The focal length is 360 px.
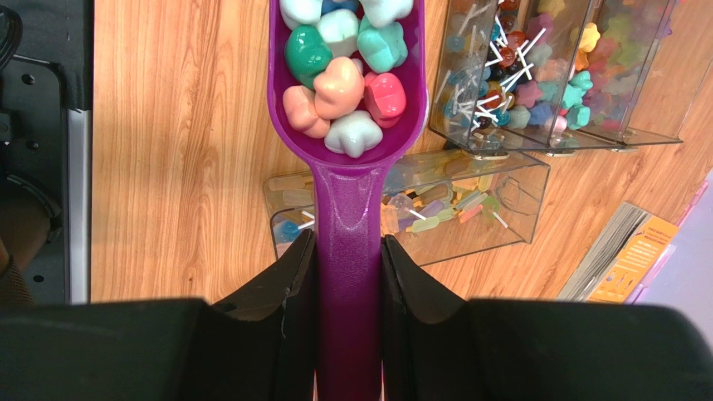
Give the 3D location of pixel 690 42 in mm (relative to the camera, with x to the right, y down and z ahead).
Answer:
(359, -166, 378)

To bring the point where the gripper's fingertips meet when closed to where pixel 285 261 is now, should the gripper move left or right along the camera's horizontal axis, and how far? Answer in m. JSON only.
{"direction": "left", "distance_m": 0.019}

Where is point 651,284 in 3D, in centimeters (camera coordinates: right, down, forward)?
(45.5, 12.9, 54.0)

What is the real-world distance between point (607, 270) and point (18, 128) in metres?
0.608

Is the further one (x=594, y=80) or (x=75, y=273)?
(x=594, y=80)

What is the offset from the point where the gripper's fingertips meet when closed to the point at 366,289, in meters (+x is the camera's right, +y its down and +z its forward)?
(0.005, 0.011, -0.036)

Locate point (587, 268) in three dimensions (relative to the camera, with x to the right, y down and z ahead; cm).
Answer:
(31.5, 9.2, 47.4)

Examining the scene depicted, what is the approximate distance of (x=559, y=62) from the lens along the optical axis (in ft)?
1.014

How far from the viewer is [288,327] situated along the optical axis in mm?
71

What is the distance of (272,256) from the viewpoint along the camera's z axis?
324 mm

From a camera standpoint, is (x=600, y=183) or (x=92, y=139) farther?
(x=600, y=183)

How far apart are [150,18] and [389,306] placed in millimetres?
236

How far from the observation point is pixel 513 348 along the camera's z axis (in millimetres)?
32

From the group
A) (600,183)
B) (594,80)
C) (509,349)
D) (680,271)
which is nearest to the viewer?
(509,349)

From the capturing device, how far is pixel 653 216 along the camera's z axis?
46.3 cm

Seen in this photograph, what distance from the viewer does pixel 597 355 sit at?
0.031 meters

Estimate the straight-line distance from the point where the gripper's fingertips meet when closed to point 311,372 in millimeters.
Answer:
57

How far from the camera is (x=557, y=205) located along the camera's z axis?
41.9cm

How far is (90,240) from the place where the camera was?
0.879ft

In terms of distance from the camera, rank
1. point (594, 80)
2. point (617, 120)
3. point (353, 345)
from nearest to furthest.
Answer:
point (353, 345) → point (594, 80) → point (617, 120)

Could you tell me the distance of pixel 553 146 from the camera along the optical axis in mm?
302

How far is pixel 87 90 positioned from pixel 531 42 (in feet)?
1.100

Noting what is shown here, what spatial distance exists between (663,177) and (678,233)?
5.29 inches

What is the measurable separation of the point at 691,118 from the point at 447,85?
361 millimetres

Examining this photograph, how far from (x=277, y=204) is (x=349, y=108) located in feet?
0.609

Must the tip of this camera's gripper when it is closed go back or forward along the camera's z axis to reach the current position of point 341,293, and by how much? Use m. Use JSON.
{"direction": "back", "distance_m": 0.036}

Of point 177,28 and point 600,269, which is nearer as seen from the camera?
point 177,28
